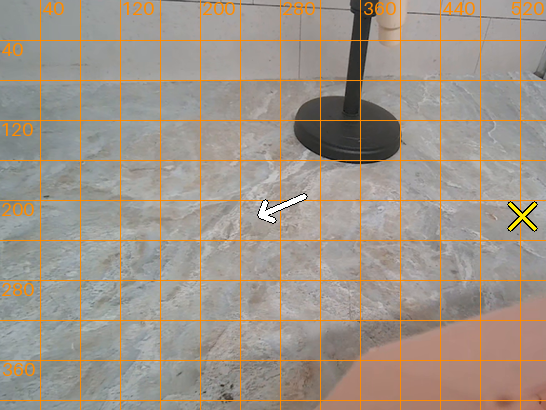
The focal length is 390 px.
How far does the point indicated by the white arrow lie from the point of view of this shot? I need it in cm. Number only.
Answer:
32.0
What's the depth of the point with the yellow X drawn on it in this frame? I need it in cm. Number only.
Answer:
32.1
